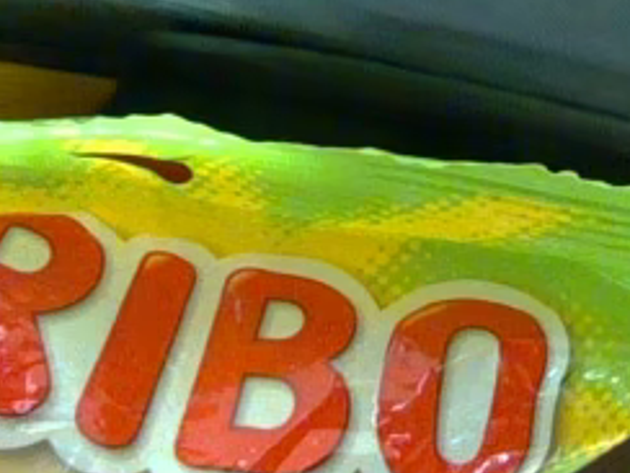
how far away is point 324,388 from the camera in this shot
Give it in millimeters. 80 millimeters.
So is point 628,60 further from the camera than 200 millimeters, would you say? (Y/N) N.
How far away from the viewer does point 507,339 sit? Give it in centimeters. 8.2 centimeters.
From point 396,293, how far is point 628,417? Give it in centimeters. 2.8 centimeters.
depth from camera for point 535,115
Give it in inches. 4.3 inches.
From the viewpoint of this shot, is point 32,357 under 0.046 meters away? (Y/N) N.
